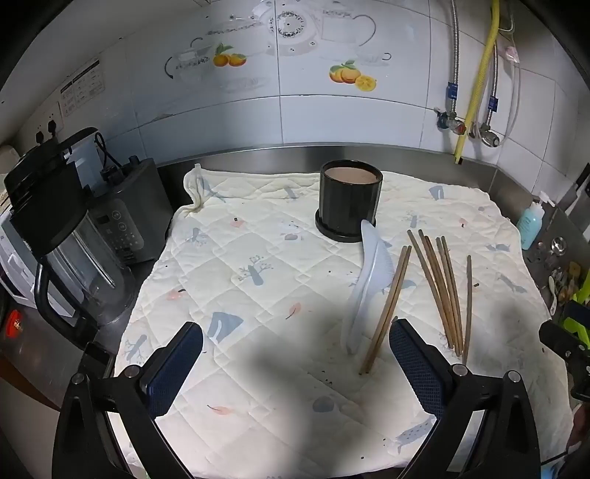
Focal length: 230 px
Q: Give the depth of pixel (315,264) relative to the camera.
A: 34.8cm.
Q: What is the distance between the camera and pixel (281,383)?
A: 22.4cm.
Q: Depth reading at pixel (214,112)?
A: 37.9cm.
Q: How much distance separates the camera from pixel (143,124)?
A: 36.3cm.
